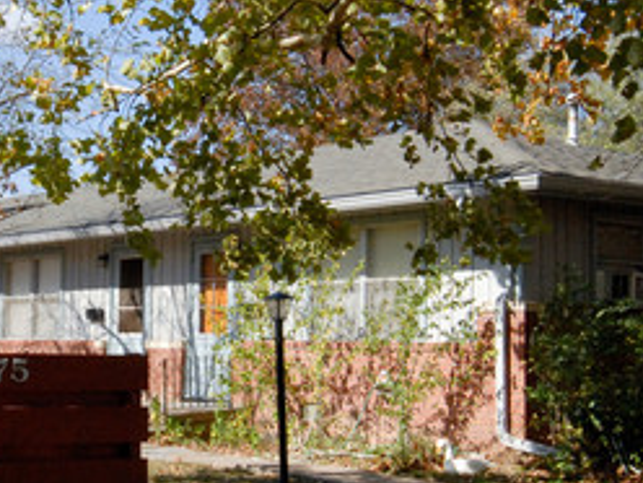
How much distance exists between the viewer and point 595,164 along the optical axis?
348 inches

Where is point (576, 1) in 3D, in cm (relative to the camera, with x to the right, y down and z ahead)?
(163, -154, 796)

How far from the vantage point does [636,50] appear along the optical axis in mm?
5171

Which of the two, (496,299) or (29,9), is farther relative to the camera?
(496,299)

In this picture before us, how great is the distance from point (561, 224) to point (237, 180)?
6.79 metres

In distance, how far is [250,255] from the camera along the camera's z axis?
8626mm

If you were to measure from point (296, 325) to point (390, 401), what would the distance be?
61.4 inches

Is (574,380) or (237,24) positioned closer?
(237,24)

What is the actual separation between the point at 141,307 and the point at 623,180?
775 cm

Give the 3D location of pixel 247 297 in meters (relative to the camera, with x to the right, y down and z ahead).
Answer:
(-1.00, 0.75, 15.78)

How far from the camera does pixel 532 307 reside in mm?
13602

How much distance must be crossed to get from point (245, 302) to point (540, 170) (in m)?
4.23

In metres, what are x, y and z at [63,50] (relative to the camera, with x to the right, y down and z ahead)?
(-2.10, -1.56, 9.44)

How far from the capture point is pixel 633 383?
12.4 m

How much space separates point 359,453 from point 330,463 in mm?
526

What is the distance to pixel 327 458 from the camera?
1432cm

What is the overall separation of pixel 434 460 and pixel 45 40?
6.81 meters

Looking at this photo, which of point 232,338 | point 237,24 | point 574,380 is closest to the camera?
point 237,24

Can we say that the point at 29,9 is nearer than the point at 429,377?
Yes

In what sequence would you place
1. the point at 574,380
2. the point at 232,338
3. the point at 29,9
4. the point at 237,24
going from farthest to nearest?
the point at 232,338, the point at 574,380, the point at 29,9, the point at 237,24

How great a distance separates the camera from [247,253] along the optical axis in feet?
28.2

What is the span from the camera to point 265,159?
870cm

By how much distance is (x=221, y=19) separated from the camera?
7674mm
